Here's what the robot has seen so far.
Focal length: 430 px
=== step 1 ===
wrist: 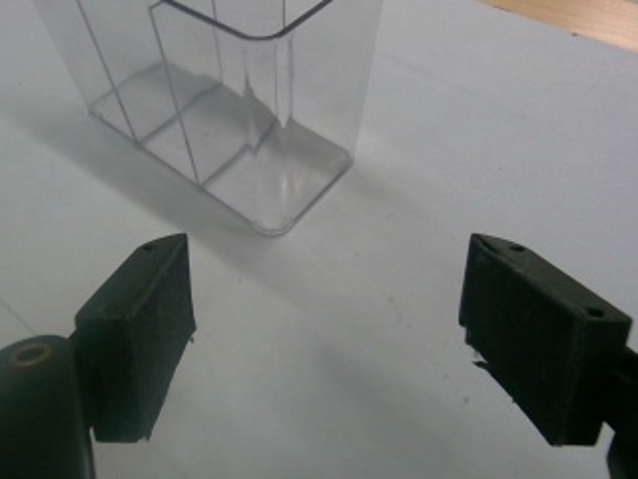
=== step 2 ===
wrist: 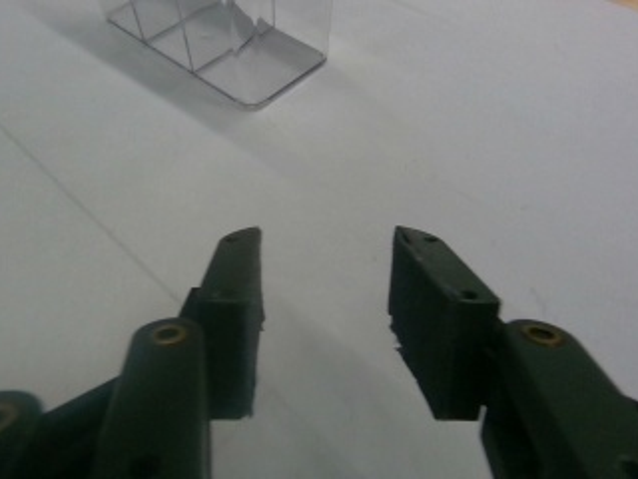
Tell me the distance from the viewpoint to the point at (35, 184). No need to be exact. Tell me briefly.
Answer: Approximately 176 mm.
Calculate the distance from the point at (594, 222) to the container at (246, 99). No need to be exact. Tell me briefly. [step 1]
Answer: They're about 154 mm apart.
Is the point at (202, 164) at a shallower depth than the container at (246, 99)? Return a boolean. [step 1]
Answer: false
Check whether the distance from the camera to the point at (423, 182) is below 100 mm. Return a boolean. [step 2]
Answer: false
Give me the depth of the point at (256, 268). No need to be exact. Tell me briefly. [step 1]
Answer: The point at (256, 268) sits about 168 mm away.
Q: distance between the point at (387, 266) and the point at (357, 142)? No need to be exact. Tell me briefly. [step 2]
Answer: I'd say 65 mm.
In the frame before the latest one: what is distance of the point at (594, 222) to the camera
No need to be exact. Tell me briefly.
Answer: Somewhere near 189 mm.
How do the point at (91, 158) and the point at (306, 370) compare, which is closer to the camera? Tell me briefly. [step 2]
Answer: The nearer one is the point at (306, 370).
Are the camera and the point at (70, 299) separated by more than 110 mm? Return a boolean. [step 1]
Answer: true
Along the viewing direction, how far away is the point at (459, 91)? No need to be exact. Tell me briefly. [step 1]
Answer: Approximately 234 mm.
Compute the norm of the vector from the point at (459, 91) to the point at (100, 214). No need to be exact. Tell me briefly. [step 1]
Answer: ~188 mm
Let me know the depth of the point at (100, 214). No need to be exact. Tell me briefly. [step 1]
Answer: It's about 179 mm away.
